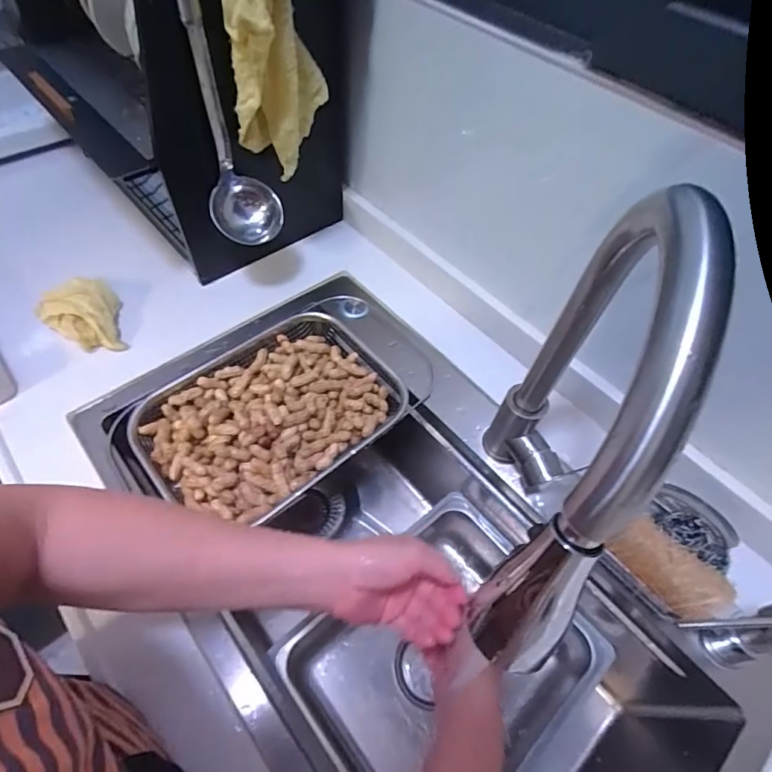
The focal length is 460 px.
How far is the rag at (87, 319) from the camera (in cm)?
57.2
